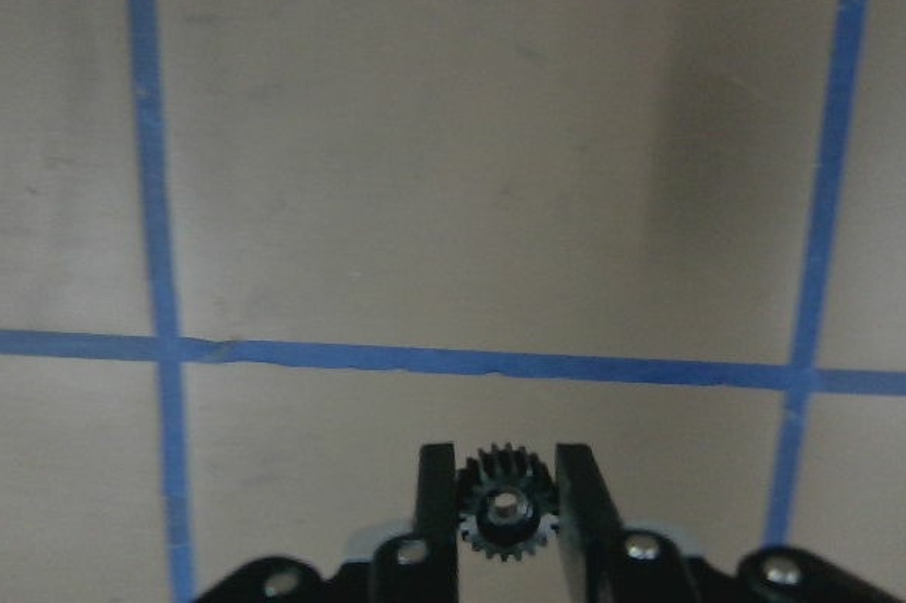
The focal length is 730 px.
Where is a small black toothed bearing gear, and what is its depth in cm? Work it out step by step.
Location: (505, 485)
Edges: (507, 444), (507, 558)
Size in the image = 558 - 444 = 114 px
Actual size ≈ 2.1 cm
Depth = focal length · actual size / size in the image = 730 · 2.1 / 114 = 13.4 cm
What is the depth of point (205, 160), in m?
0.26
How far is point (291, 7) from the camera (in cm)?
24.5
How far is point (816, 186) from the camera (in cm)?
25.8
